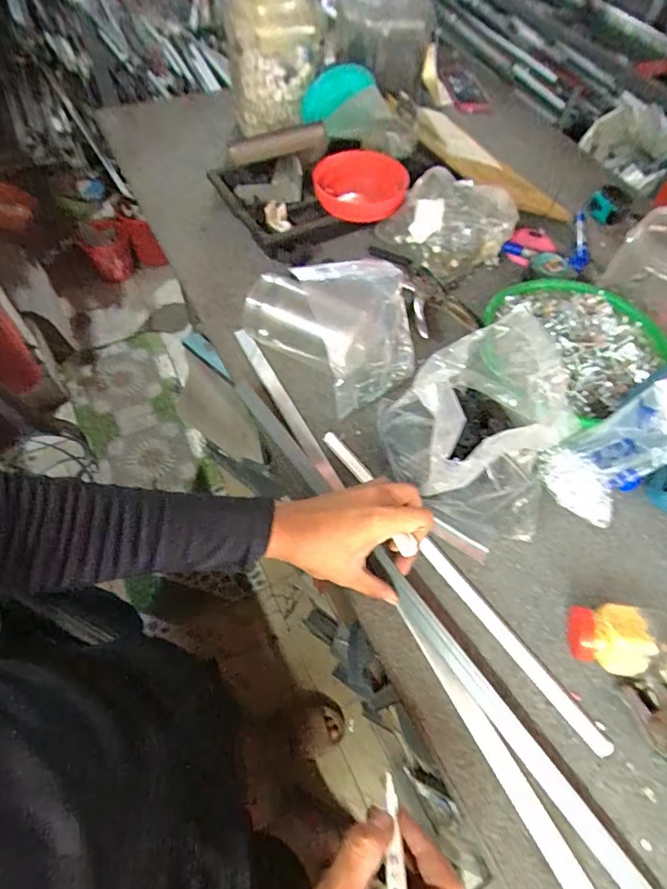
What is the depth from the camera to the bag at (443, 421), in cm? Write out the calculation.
Edge pixels: (394, 477), (552, 339)
True size across the line of sight: about 20.6 cm
Size in pixels = sqrt((552 - 394)^2 + (477 - 339)^2) = 210 px
Focal length: about 460 px
Depth = focal length * true size / size in pixels = 460 * 20.6 / 210 = 45.1 cm
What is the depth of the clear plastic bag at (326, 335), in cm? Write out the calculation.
Edge pixels: (244, 328), (410, 328)
True size across the line of sight: about 21.1 cm
Size in pixels = 410 - 244 = 166 px
Depth = focal length * true size / size in pixels = 460 * 21.1 / 166 = 58.5 cm
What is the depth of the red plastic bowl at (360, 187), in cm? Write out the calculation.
Edge pixels: (312, 185), (409, 185)
True size across the line of sight: about 15.6 cm
Size in pixels = 409 - 312 = 97 px
Depth = focal length * true size / size in pixels = 460 * 15.6 / 97 = 74.0 cm
